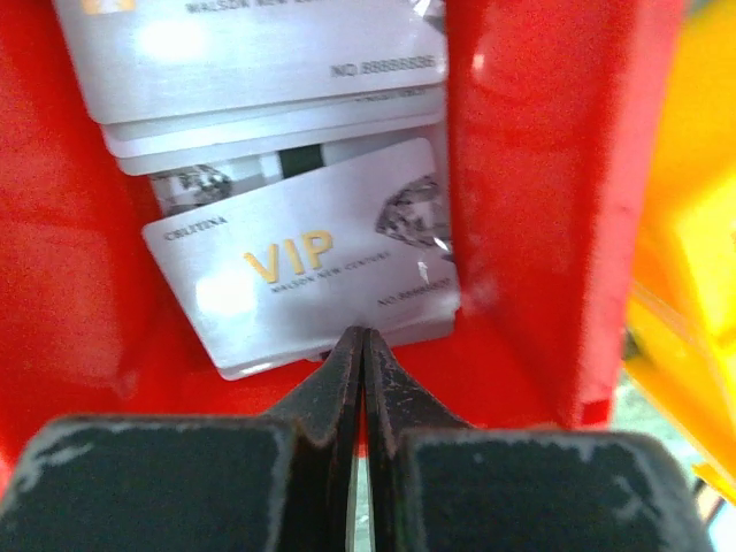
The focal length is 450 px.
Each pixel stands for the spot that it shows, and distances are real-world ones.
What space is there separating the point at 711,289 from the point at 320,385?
75mm

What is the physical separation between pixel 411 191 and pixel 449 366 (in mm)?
53

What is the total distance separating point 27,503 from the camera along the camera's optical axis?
0.097ft

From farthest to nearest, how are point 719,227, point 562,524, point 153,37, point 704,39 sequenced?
point 704,39
point 153,37
point 719,227
point 562,524

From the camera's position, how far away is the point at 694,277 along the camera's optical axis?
0.261 ft

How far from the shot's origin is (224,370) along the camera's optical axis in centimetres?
14.1

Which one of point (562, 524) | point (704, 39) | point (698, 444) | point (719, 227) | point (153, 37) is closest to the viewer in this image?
point (562, 524)

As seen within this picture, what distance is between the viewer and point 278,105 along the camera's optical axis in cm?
10.8

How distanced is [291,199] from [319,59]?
0.036 metres

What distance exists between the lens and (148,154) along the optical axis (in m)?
0.110

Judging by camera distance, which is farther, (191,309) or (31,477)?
(191,309)

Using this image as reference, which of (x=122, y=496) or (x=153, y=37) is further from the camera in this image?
(x=153, y=37)

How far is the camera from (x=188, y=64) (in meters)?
0.100

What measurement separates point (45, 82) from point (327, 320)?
0.091m

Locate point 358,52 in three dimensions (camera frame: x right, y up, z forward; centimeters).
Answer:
(-0.2, 5.3, 10.4)

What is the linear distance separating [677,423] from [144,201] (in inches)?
7.75

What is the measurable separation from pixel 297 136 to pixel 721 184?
0.088 m

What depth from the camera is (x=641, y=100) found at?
67mm

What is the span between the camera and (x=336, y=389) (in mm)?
87

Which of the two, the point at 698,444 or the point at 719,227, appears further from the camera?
the point at 698,444

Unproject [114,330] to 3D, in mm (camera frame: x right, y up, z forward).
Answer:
(-66, -14, 118)

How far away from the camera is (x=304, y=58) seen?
0.103 m

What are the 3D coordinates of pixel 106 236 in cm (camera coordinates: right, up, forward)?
(-6.8, 1.1, 11.7)
